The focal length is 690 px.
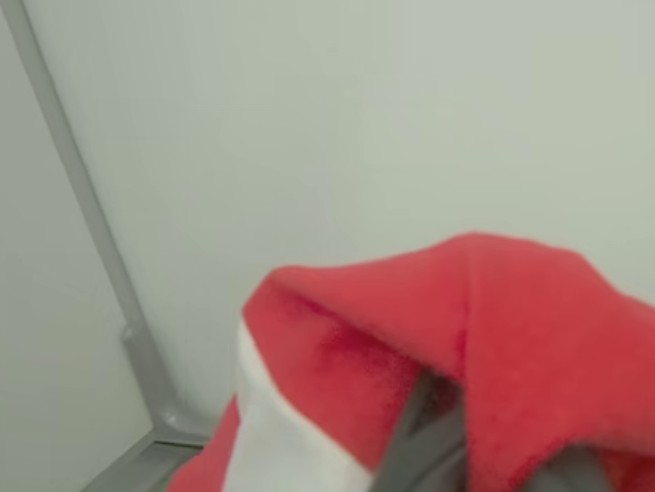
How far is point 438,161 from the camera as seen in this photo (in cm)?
78.4

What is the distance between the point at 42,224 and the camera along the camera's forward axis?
3.533 feet

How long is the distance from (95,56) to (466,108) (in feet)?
1.69

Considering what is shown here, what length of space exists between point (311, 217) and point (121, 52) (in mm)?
317

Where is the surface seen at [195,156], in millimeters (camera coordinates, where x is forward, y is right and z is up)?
(976, -165, 111)

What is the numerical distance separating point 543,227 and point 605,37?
0.20m

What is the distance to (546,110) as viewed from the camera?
69.7 centimetres

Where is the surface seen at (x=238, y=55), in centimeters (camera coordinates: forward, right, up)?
(88.1, -9.6, 21.6)

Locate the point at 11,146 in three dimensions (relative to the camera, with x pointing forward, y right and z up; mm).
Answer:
(1053, -416, 126)

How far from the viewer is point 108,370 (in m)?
1.13

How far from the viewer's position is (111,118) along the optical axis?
1.03 metres

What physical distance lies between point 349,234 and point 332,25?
23.5 cm

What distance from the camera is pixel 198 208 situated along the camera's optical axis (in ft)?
3.30

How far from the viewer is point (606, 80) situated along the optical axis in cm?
65.4

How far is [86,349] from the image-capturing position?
3.634 feet

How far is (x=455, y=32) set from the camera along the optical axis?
0.72 metres

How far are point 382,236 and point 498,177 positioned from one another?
17.0cm

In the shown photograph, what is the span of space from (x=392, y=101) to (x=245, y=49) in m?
0.19
